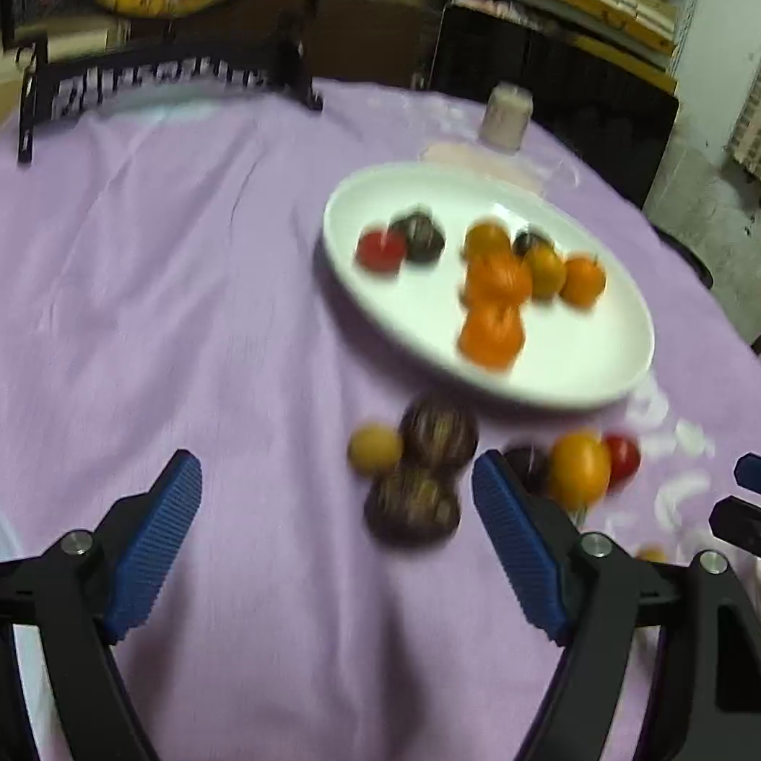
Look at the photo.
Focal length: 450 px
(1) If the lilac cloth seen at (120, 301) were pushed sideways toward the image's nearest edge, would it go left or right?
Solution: left
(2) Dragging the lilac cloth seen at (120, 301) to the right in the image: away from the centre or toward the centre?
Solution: toward the centre
